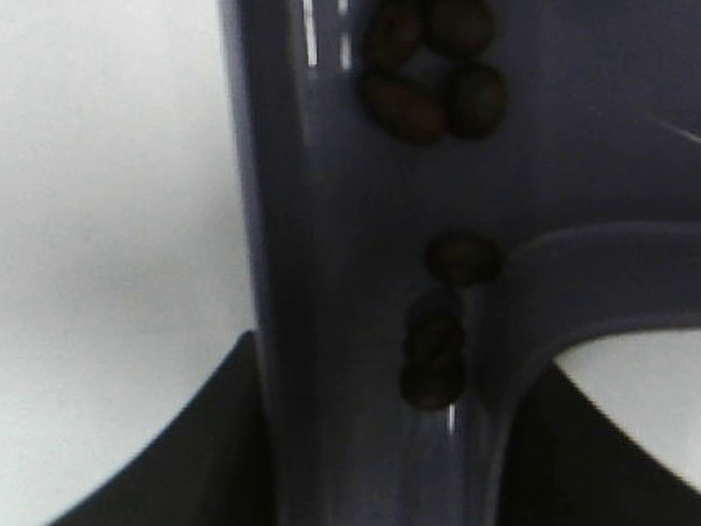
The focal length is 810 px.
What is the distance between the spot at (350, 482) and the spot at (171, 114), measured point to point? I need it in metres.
Around 0.06 m.
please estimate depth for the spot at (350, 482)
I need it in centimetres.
Around 13 cm.
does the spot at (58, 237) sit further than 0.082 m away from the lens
yes
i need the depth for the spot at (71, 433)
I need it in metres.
0.14 m from the camera.
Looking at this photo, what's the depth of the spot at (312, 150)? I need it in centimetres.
I'd say 10 cm.
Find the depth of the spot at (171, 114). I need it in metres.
The spot at (171, 114) sits about 0.11 m away.
